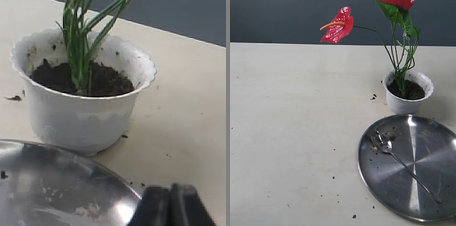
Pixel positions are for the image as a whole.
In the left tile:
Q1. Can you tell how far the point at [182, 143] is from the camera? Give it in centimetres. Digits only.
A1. 46

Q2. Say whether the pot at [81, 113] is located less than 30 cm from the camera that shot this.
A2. no

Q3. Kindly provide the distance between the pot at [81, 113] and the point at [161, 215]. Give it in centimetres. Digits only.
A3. 27

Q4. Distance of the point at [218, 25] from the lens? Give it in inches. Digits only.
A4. 38

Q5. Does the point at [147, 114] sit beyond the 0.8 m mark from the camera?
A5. no

